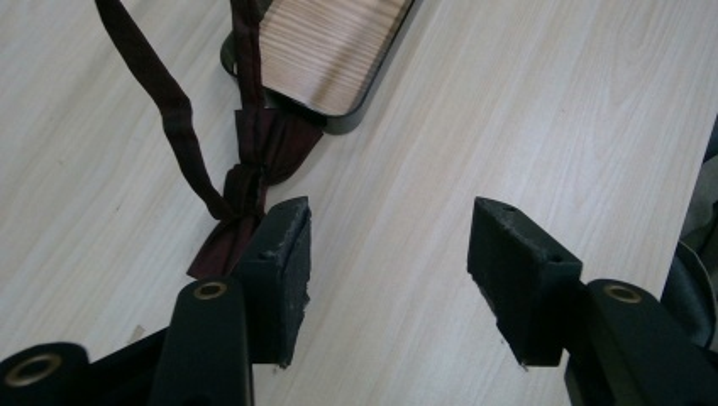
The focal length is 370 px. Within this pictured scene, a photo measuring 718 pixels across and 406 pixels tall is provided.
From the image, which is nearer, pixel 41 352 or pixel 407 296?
pixel 41 352

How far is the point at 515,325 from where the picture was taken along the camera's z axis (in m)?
0.078

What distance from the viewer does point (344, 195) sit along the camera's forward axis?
245mm

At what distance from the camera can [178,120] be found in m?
0.156

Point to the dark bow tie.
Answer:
(241, 203)

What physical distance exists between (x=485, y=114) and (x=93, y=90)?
0.907 ft

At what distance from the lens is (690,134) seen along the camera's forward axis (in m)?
0.259

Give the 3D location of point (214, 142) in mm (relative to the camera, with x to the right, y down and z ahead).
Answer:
(-99, -41, 251)

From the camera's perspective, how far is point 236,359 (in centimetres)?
5.2

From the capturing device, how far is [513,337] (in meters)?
0.079

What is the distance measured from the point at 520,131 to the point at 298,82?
15.8 centimetres

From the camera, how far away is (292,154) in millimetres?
239

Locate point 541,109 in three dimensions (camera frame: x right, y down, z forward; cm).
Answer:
(13.0, -6.7, 26.1)

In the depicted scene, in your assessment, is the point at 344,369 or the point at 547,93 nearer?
the point at 344,369

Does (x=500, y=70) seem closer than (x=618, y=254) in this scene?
No

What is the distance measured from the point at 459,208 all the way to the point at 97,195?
9.47 inches

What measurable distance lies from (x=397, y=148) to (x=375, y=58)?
65mm

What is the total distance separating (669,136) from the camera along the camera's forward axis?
258 millimetres
